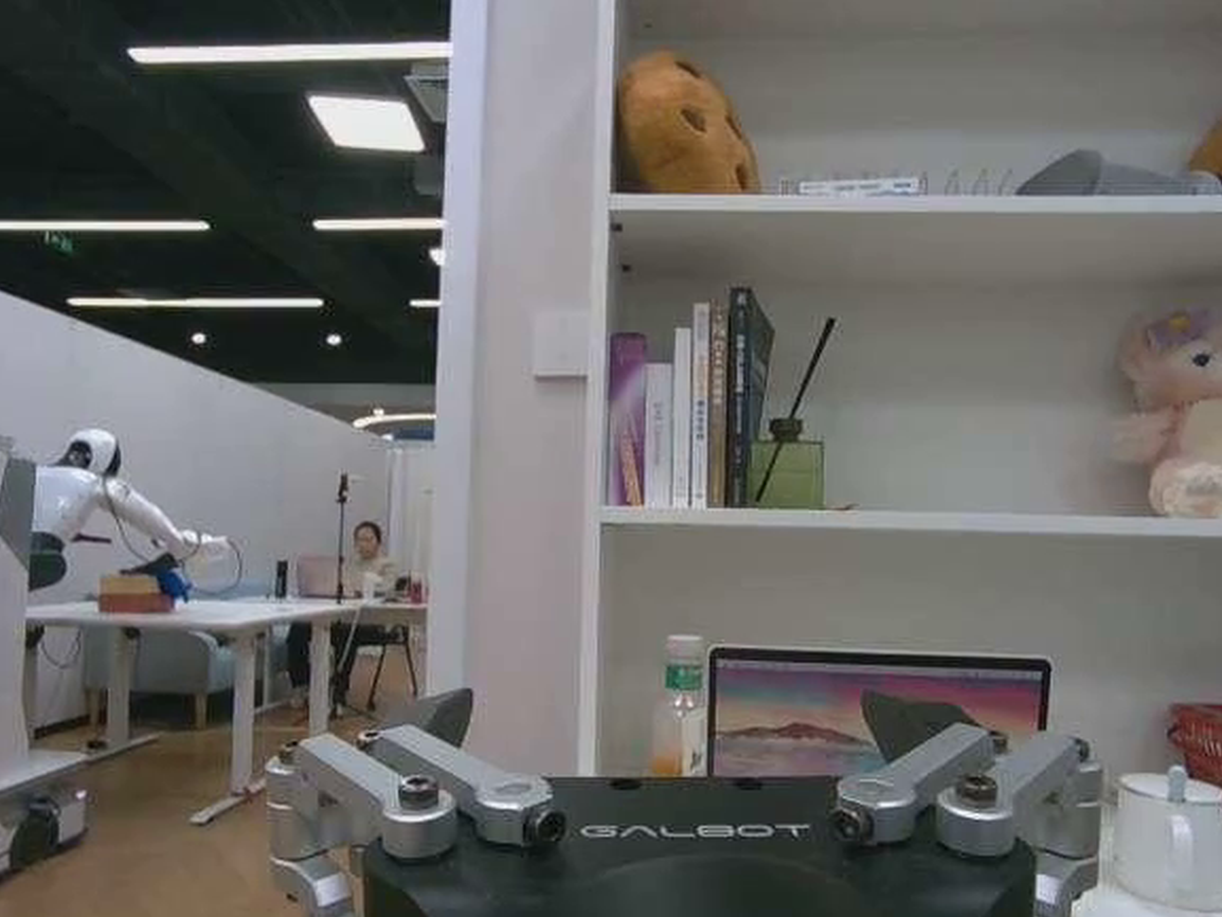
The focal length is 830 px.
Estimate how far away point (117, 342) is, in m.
4.559
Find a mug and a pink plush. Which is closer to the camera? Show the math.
Mug: pixel (1170, 839), depth ≈ 71.2 cm
Pink plush: pixel (1212, 433), depth ≈ 97.0 cm
Compare the depths: 71.2 < 97.0
Answer: mug
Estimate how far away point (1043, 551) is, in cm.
109.6
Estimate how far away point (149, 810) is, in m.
3.087
